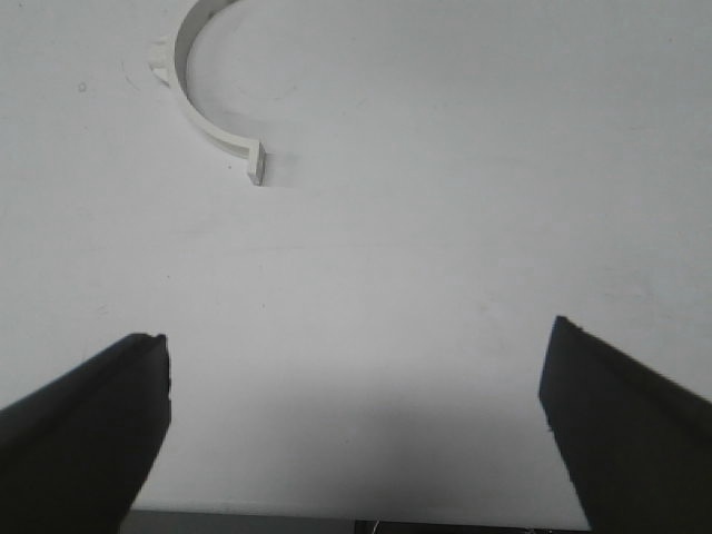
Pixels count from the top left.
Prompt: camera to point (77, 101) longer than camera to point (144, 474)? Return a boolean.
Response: True

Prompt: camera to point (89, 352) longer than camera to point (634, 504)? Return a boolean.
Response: True

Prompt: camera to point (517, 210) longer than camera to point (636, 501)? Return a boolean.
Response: True

